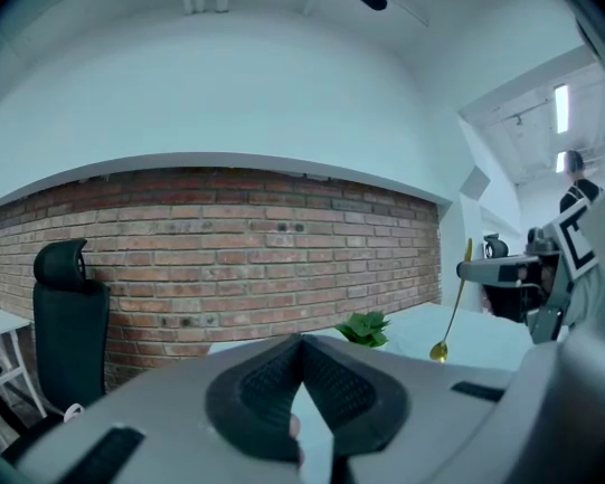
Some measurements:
Say how far the surface at x=429, y=168 is from the surface at x=237, y=334. In centimeters, please. Roughly is fine. Answer: roughly 134 centimeters
The surface at x=148, y=219 to the surface at x=302, y=176, how far? In centimeters, please. Roughly is fine. Answer: That's roughly 65 centimeters.
What is the distance between the camera and the surface at x=148, y=219? In centimeters, please. Roughly is fine. Answer: Looks like 50 centimeters.
Looking at this photo, what's the depth of the surface at x=302, y=176? In centimeters, please. Roughly is fine. Answer: 72 centimeters, roughly.
From the camera, how far is the surface at x=237, y=334? In centimeters, please. Roughly is fine. Answer: It's roughly 56 centimeters from the lens.
Under 50 centimeters from the camera, the surface at x=429, y=168? (yes/no) Answer: No.
ok so the surface at x=169, y=186 and the surface at x=367, y=221, which one is further away from the camera in this shot Answer: The surface at x=367, y=221, I'd say.
How far away from the viewer does the surface at x=229, y=225 sit? In centimeters, please. Roughly is fine. Answer: I'd say 61 centimeters.
